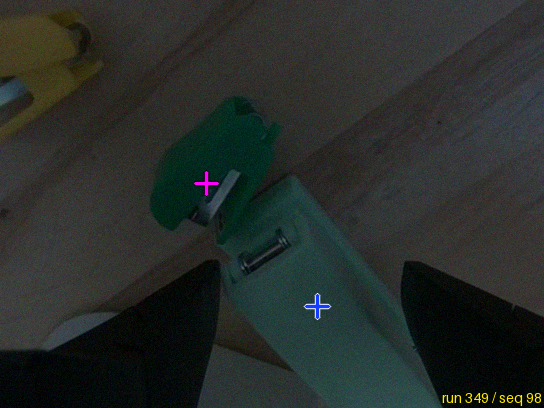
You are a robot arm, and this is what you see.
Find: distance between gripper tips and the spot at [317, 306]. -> 0.016m
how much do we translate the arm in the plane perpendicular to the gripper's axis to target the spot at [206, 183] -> Left by 0.028m and up by 0.029m
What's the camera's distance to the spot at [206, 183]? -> 0.096m
